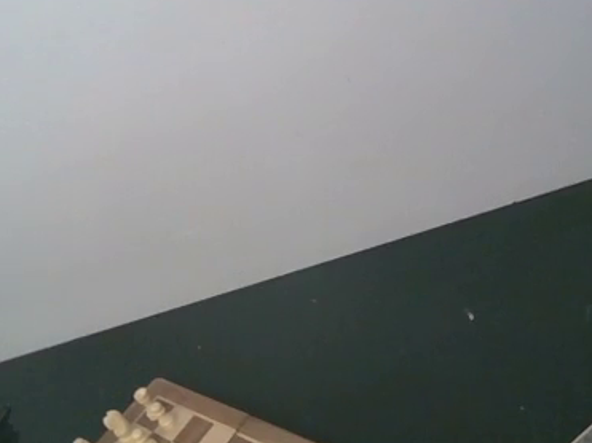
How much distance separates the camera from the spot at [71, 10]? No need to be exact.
approx. 607 mm
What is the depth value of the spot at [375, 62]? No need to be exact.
approx. 622 mm
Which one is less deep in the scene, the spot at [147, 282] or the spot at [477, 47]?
the spot at [477, 47]
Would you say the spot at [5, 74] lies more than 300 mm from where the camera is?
yep
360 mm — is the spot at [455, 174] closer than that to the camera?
nope
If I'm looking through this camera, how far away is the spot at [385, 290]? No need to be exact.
approx. 640 mm
